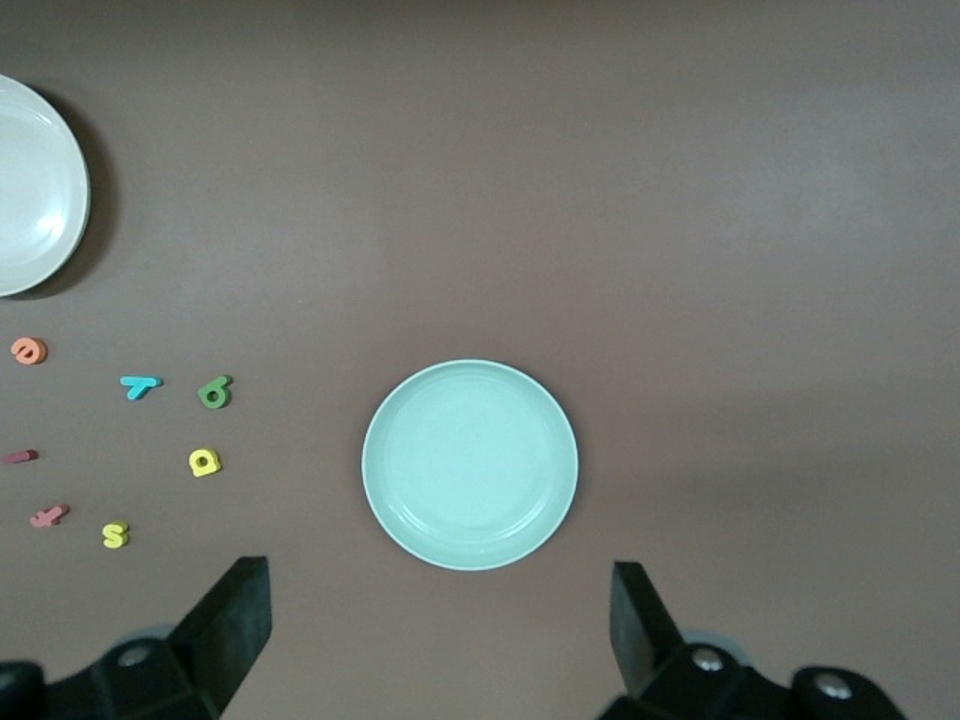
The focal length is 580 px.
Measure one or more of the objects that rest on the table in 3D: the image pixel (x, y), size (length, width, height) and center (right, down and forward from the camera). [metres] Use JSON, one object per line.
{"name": "turquoise plate", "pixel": [467, 464], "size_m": [0.194, 0.194, 0.020], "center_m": [-0.009, 0.099, 0.548]}

